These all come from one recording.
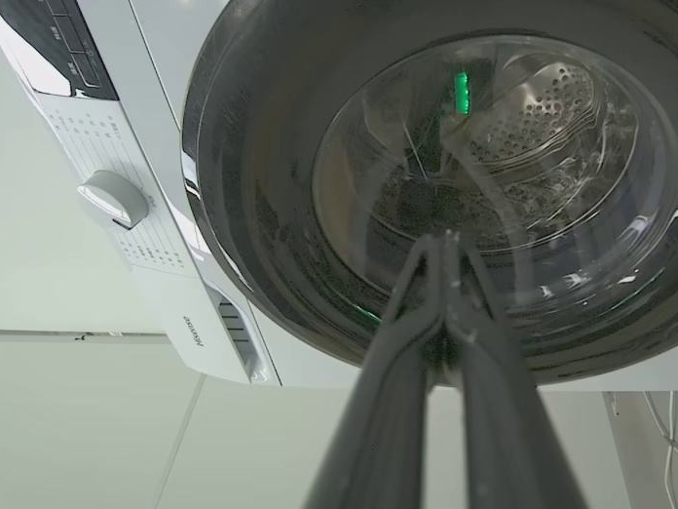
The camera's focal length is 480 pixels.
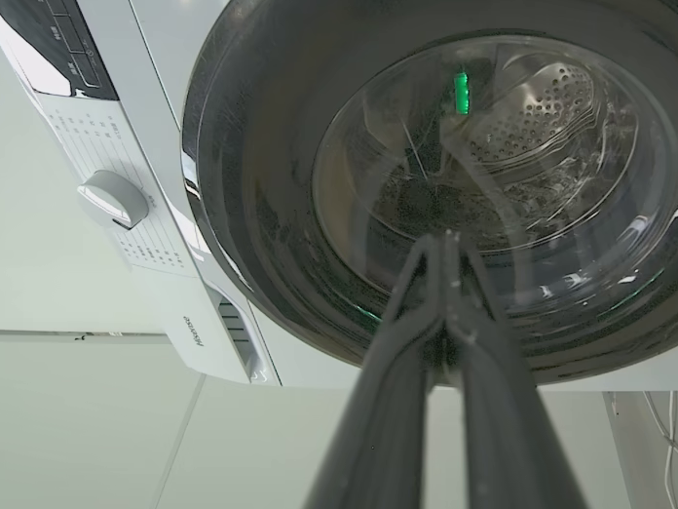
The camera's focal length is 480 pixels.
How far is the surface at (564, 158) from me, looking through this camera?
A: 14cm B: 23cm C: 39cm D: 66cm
C: 39cm
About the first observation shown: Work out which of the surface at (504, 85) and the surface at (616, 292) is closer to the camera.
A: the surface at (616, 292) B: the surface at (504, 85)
B: the surface at (504, 85)
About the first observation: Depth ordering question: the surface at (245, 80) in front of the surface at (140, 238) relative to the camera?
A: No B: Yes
B: Yes
